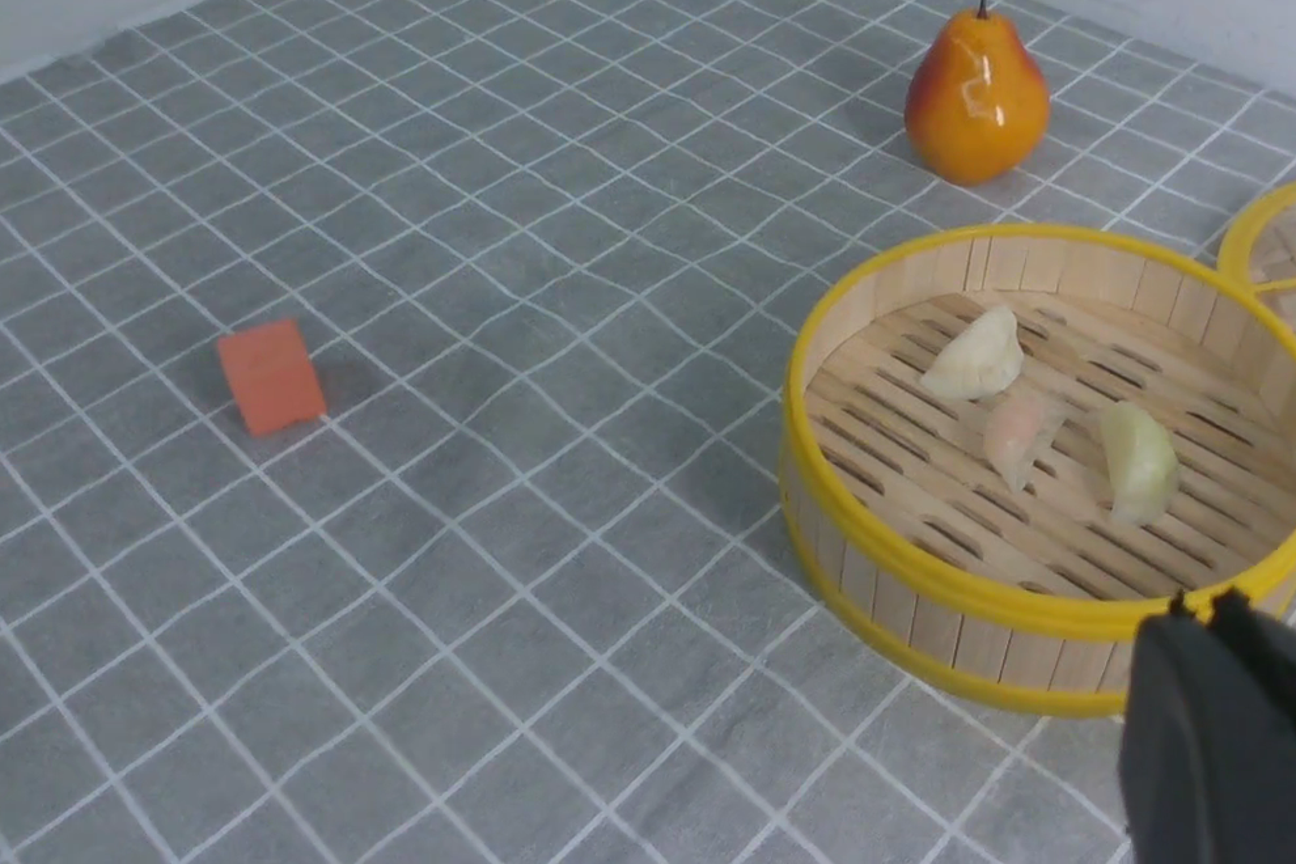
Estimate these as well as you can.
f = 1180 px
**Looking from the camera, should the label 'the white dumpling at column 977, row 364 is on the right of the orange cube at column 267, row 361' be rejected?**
No.

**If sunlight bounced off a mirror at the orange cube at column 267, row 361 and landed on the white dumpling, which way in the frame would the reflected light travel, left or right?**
Right.

